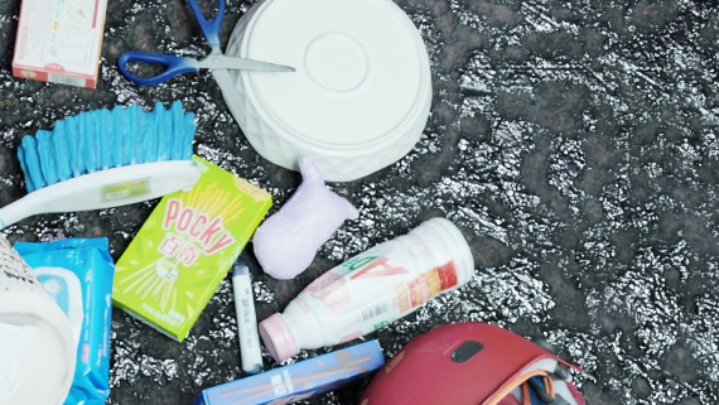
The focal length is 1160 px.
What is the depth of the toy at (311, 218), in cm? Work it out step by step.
Opposite edges: (329, 187), (257, 261)
Physical span ≈ 9.3 cm
Span in the image = √((329 − 257)² + (261 − 187)²) = 103 px
Depth = focal length × physical span ÷ span in the image = 1160 × 9.3 ÷ 103 = 104.7 cm
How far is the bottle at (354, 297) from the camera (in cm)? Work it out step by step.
Opposite edges: (263, 345), (467, 242)
Physical span ≈ 20.4 cm
Span in the image = √((467 − 263)² + (345 − 242)²) = 229 px
Depth = focal length × physical span ÷ span in the image = 1160 × 20.4 ÷ 229 = 103.3 cm
